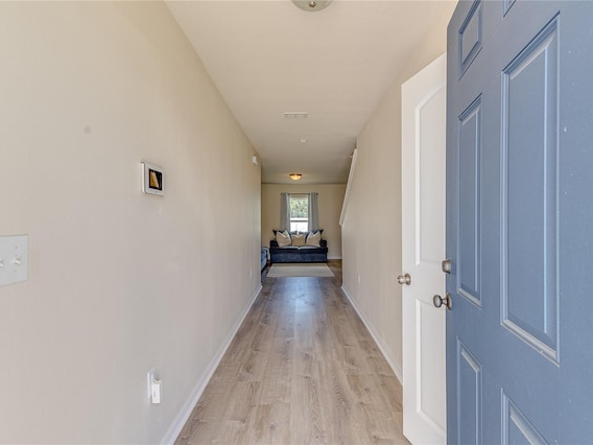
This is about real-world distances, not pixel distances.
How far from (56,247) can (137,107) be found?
70 cm

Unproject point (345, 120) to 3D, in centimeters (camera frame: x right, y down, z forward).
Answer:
(54, -112, 339)

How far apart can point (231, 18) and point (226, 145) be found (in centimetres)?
134

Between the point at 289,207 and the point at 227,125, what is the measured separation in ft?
23.2

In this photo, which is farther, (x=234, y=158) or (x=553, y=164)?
(x=234, y=158)

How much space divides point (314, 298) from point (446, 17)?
384cm

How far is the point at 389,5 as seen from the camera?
1567 millimetres

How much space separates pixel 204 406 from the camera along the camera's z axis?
197 cm

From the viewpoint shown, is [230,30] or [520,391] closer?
[520,391]

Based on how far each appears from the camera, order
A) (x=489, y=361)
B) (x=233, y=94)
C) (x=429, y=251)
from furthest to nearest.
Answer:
(x=233, y=94), (x=429, y=251), (x=489, y=361)

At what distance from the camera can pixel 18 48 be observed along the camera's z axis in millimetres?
783

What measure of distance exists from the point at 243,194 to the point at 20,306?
3.11m

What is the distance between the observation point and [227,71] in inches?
90.3

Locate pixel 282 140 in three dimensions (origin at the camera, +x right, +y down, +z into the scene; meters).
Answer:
(-0.19, -1.13, 4.29)

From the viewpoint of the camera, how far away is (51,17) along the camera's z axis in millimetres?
884

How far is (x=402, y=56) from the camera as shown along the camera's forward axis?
205cm

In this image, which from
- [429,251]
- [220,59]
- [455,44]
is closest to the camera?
[455,44]

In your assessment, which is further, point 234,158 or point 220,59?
point 234,158

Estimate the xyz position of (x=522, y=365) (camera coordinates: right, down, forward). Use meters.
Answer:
(0.49, 0.31, 0.64)

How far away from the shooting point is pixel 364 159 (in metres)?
3.58

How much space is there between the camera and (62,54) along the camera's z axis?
92cm

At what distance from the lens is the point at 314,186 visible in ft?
32.2

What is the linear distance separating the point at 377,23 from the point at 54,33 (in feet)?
4.94
